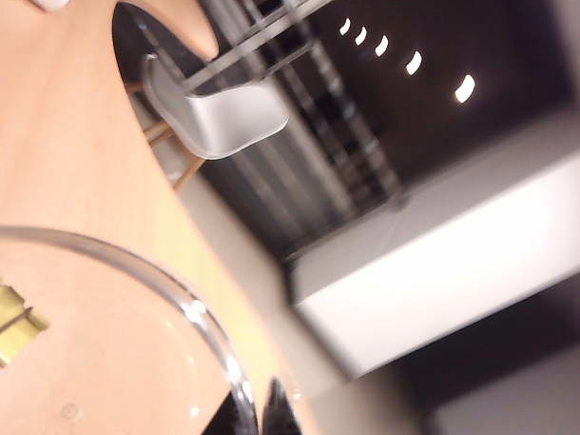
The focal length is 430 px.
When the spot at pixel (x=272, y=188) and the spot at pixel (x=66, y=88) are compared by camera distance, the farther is the spot at pixel (x=272, y=188).
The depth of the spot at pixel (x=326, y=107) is 311 centimetres.
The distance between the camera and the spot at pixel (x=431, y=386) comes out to 435 centimetres.
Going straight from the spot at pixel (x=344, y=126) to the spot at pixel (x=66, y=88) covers 280 centimetres.
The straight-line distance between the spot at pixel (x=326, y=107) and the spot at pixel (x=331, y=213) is 85 centimetres.
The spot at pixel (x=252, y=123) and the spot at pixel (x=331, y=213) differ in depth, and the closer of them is the spot at pixel (x=252, y=123).
